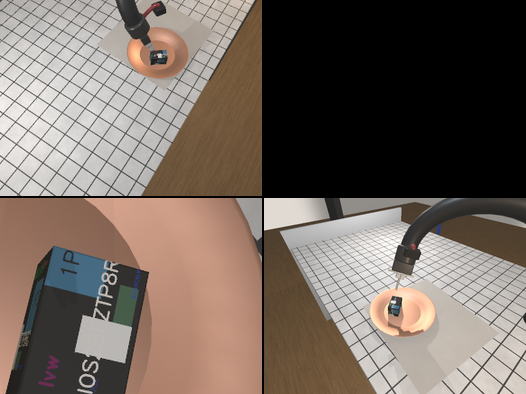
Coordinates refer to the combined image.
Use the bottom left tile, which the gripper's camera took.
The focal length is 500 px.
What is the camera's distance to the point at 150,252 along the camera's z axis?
0.798ft

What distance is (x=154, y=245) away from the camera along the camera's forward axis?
9.58 inches

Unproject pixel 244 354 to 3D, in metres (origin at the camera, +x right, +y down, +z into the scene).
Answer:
(0.053, 0.027, 0.238)

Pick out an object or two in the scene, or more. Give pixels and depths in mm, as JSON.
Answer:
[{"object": "box", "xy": [76, 340], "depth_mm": 184}]

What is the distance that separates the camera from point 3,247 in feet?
0.731

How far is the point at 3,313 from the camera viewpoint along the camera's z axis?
220 mm

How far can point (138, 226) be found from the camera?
0.242 meters

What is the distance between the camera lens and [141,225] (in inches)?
9.55

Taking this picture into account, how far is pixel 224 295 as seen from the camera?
0.793 ft

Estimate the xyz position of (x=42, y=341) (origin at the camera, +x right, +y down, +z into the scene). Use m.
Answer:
(-0.032, 0.017, 0.180)

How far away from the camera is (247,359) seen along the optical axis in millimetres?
238
